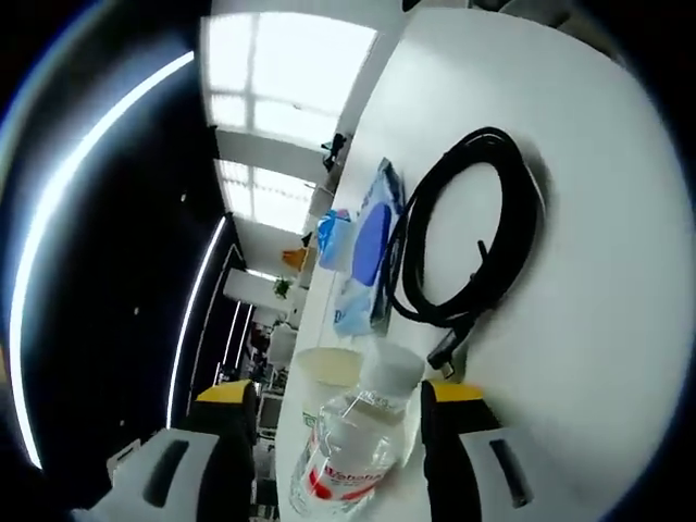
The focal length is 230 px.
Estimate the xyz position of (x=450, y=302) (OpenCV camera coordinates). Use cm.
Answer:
(5.7, 1.4, 11.1)

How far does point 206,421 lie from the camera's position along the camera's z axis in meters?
0.063

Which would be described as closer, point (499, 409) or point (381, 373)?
point (499, 409)

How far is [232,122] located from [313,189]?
1.633m

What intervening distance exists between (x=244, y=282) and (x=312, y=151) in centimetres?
338.9

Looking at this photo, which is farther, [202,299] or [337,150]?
[202,299]

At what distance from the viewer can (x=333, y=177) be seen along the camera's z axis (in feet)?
8.678

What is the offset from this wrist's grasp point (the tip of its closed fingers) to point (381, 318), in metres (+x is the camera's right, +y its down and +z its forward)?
(0.039, -0.010, 0.089)

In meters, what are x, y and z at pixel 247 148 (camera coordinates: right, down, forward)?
(-1.361, -1.814, 2.700)

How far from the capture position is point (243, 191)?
12.120ft

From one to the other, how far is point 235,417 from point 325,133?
9.446ft

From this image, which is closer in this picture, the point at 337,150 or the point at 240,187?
the point at 337,150

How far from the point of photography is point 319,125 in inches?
88.62

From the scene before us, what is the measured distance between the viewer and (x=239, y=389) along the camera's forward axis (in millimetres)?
92

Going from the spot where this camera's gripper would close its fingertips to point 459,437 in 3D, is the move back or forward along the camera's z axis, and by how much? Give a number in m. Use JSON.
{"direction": "back", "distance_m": 0.070}

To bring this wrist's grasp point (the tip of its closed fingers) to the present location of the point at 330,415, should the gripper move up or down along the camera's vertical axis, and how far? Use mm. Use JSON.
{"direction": "down", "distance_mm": 32}

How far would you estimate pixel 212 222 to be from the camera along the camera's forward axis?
3.776m

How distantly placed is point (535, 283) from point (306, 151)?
309.6 cm

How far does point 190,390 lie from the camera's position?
3.341 meters

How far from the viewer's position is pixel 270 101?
196.8 cm

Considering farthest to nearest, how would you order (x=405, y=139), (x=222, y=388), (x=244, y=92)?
(x=244, y=92)
(x=405, y=139)
(x=222, y=388)

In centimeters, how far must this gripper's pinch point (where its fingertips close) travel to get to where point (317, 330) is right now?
47.0

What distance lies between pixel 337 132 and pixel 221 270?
12.483 feet

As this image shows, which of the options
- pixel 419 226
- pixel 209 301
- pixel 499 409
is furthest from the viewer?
pixel 209 301

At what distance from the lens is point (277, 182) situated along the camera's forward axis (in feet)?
10.975

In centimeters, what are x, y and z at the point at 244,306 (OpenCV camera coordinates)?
(-223.9, 68.5, 483.8)

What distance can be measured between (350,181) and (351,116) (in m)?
1.791
